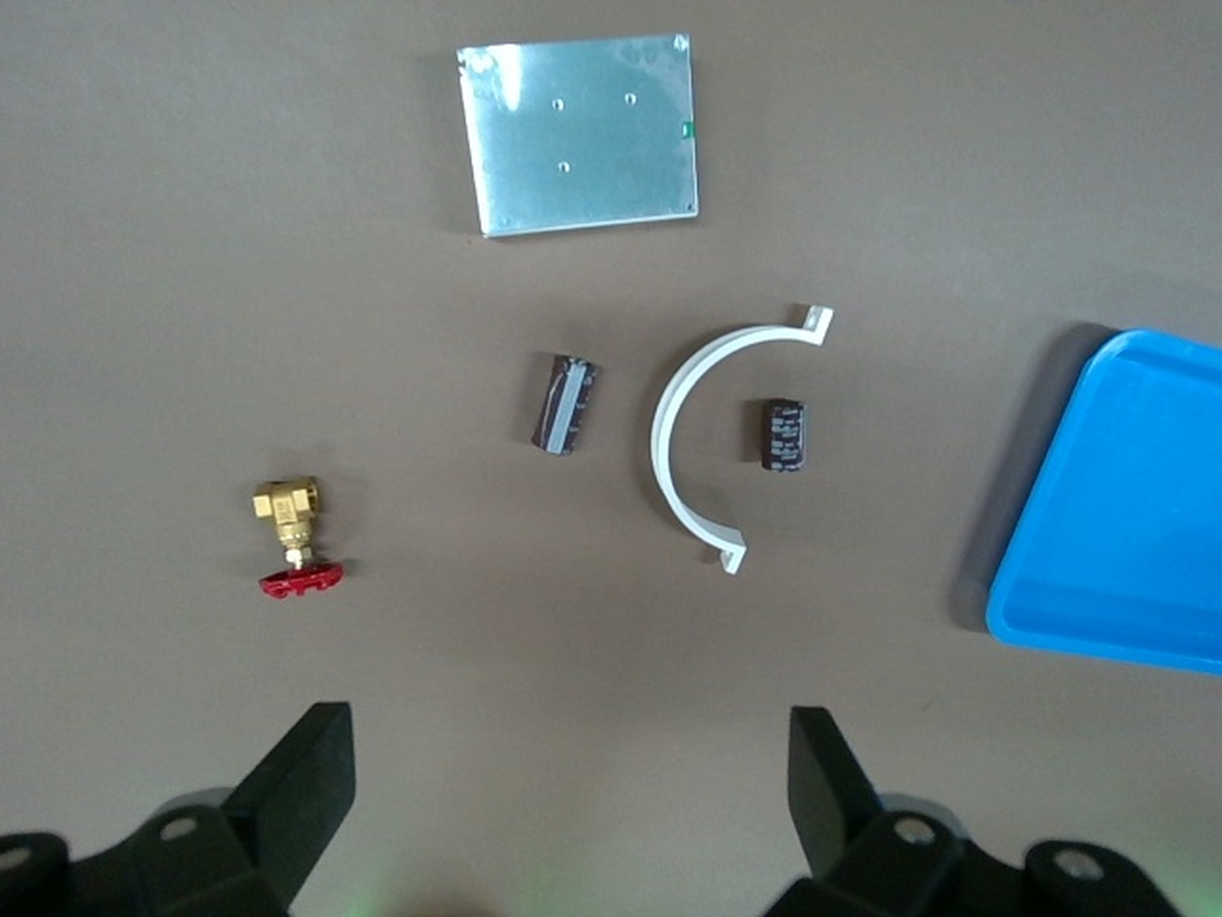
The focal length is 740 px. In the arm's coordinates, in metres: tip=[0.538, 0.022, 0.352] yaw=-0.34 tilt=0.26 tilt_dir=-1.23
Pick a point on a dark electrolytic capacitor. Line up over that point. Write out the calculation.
Dark electrolytic capacitor: pixel (575, 373)
Going straight down, the gripper lands at: (513, 410)
Error right in the picture ≈ 0.040 m
Error up in the picture ≈ 0.028 m
Picture right, in the arm's axes = (cos(yaw), sin(yaw)) = (cos(-0.34), sin(-0.34)) = (0.943, -0.333)
Picture up, in the arm's axes = (-sin(yaw), cos(yaw)) = (0.333, 0.943)
Move = error right × picture right + error up × picture up = 0.040 × (0.943, -0.333) + 0.028 × (0.333, 0.943) = (0.047, 0.013) m
New position = tip + move = (0.538, 0.022) + (0.047, 0.013) = (0.585, 0.035) m
Length of the move = √(0.047² + 0.013²) = 0.049 m
Already lined up (within 0.02 m)? 0.049 ≥ 0.02, so no
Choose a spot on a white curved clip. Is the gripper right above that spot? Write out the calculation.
White curved clip: pixel (728, 539)
Going straight down, the gripper lands at: (513, 410)
Error right in the picture ≈ 0.149 m
Error up in the picture ≈ -0.101 m
Picture right, in the arm's axes = (cos(yaw), sin(yaw)) = (cos(-0.34), sin(-0.34)) = (0.943, -0.333)
Picture up, in the arm's axes = (-sin(yaw), cos(yaw)) = (0.333, 0.943)
Move = error right × picture right + error up × picture up = 0.149 × (0.943, -0.333) + (-0.101) × (0.333, 0.943) = (0.107, -0.145) m
New position = tip + move = (0.538, 0.022) + (0.107, -0.145) = (0.645, -0.123) m
Length of the move = √(0.107² + (-0.145)²) = 0.180 m
Lined up (within 0.02 m)? 0.180 ≥ 0.02, so no
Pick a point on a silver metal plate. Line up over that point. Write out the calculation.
Silver metal plate: pixel (579, 125)
Going straight down, the gripper lands at: (513, 410)
Error right in the picture ≈ 0.046 m
Error up in the picture ≈ 0.173 m
Picture right, in the arm's axes = (cos(yaw), sin(yaw)) = (cos(-0.34), sin(-0.34)) = (0.943, -0.333)
Picture up, in the arm's axes = (-sin(yaw), cos(yaw)) = (0.333, 0.943)
Move = error right × picture right + error up × picture up = 0.046 × (0.943, -0.333) + 0.173 × (0.333, 0.943) = (0.101, 0.148) m
New position = tip + move = (0.538, 0.022) + (0.101, 0.148) = (0.639, 0.170) m
Length of the move = √(0.101² + 0.148²) = 0.179 m
Already lined up (within 0.02 m)? 0.179 ≥ 0.02, so no
